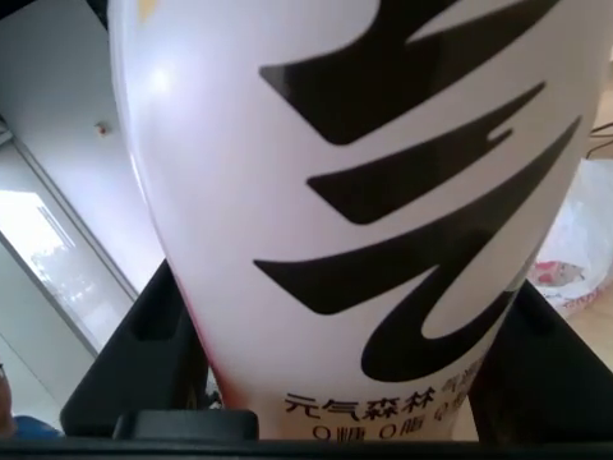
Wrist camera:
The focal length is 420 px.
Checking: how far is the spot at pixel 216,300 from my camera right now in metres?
0.066
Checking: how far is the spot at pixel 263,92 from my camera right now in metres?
0.046
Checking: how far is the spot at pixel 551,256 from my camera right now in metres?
0.469
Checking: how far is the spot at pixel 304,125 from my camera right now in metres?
0.047
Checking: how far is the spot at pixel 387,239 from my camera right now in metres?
0.055
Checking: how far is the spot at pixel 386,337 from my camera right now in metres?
0.064
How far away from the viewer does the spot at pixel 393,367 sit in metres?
0.068
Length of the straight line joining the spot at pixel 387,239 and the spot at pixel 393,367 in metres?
0.025
